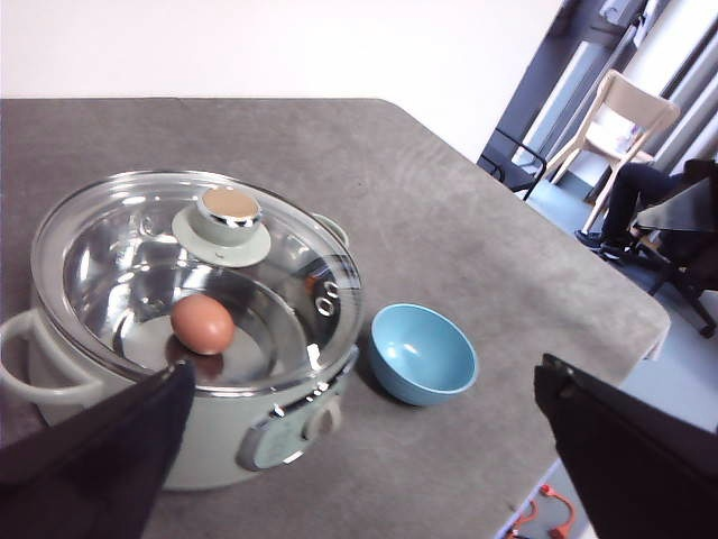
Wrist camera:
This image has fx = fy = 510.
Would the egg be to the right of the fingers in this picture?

No

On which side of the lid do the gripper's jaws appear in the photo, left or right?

right

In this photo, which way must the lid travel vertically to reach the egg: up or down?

down

